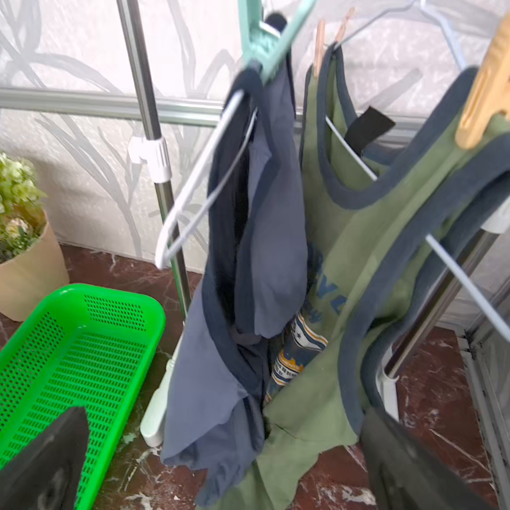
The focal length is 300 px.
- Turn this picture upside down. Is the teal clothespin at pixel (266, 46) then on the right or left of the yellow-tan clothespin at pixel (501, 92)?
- Right
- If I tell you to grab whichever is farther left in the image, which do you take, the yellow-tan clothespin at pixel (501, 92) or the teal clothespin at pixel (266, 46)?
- The teal clothespin
